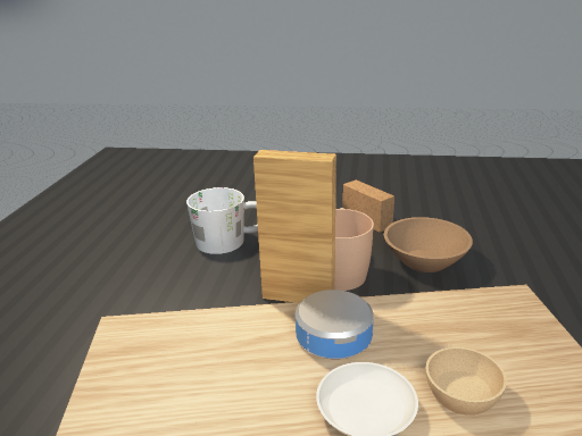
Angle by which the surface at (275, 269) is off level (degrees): 90
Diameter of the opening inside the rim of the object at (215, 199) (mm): 78
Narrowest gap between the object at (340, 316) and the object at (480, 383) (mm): 68
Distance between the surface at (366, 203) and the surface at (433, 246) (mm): 122
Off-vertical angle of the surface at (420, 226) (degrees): 31
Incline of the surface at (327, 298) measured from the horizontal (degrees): 0
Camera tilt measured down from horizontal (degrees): 27
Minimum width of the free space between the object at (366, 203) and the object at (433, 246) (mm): 39
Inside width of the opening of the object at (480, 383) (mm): 68
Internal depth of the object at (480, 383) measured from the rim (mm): 23
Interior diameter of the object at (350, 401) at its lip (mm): 88
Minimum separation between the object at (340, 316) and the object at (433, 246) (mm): 105
